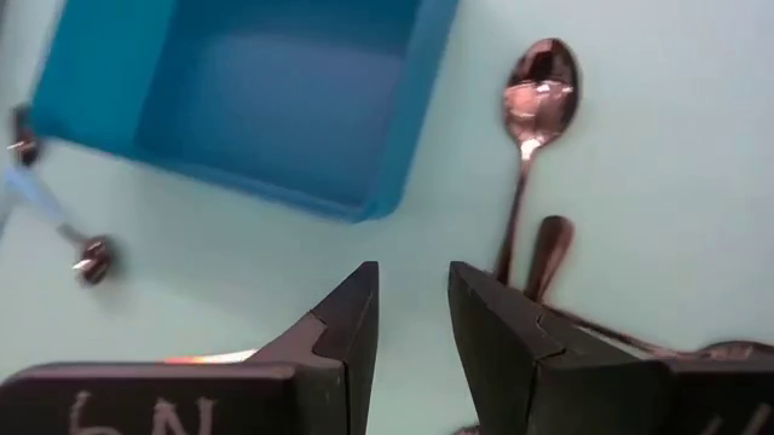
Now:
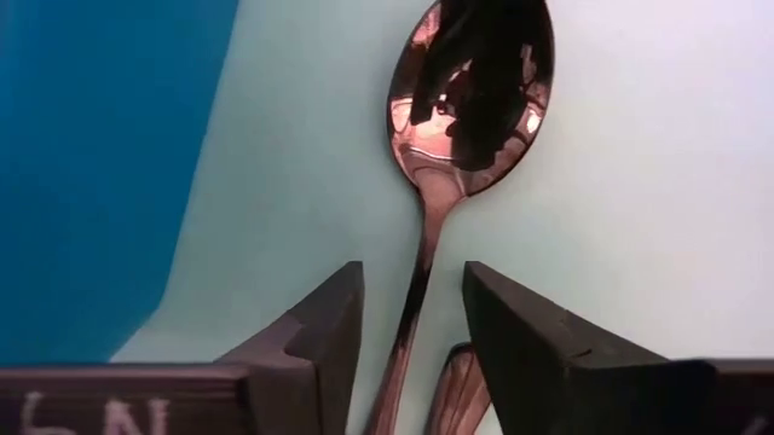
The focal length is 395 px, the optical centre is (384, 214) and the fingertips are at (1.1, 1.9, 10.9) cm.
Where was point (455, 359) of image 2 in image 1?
[549, 221]
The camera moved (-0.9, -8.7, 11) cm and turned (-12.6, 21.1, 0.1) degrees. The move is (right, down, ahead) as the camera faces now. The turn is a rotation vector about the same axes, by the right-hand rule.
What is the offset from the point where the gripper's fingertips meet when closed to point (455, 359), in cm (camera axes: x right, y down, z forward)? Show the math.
Same point in image 1: (549, 221)
Lens distortion: small
Without the rotation = (549, 221) rotated by (12.6, -21.1, -0.1) degrees = (396, 135)
Shift in y = 135 - 359 = -224 px
Pixels from centre = 135 - 214 = -79 px
Depth = (focal length * move down - pixels from centre * move ahead) / shift = (395 * (-8.7) - (-79) * 11) / (-224) = (-3436.5 - (-869)) / (-224) = -2567.5 / (-224) = 11.5 cm
Right of the camera = (x - centre x) * depth / focal length = (455 - 384) * 11.5 / 395 = 2.1 cm
Down from the camera = (y - centre y) * depth / focal length = (359 - 214) * 11.5 / 395 = 4.2 cm
Offset = (right, down, depth) - fingertips = (2.1, 4.2, 11.5) - (1.1, 1.9, 10.9) = (1.0, 2.3, 0.6) cm
Between the fingers? no
